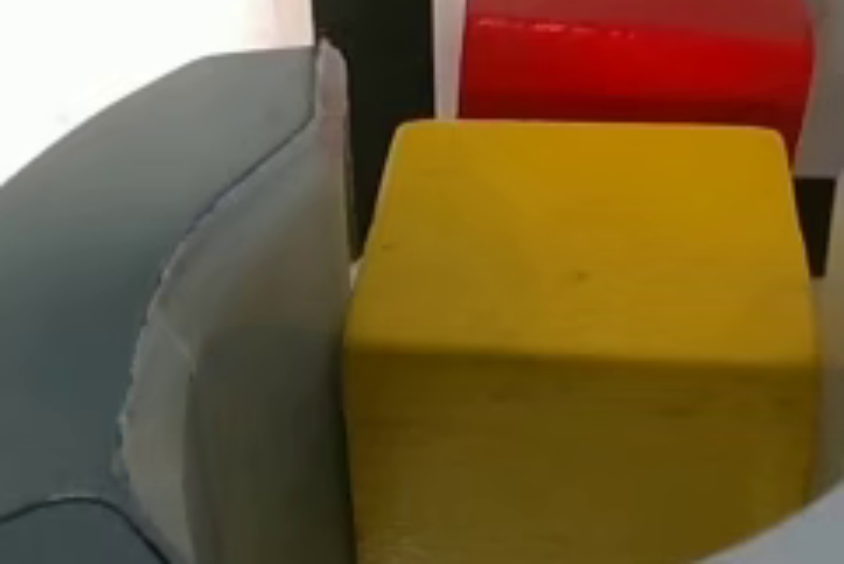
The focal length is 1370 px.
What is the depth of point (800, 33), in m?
0.154
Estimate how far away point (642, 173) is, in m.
0.136
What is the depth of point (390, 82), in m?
0.208
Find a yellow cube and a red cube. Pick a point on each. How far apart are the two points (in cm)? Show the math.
Yellow cube: at (583, 348), depth ≈ 11.6 cm
Red cube: at (632, 15), depth ≈ 15.8 cm
Difference across the image ≈ 3.6 cm
Depth difference = 15.8 - 11.6 = 4.2 cm
Distance = √(difference across the image² + depth difference²) = √(3.6² + 4.2²) = 5.5 cm
